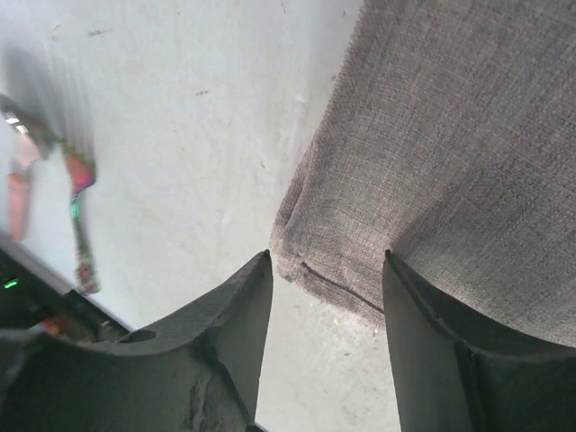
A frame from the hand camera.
Input: How far off is the pale pink handle at <16, 182> from whoever took this picture?
Output: 26.9 centimeters.
Input: Depth estimate for the cloth at <506, 161>, please.
Output: 10.9 centimeters.
Input: The cloth at <506, 161> is on the left or the right of the end effector?
Output: Right.
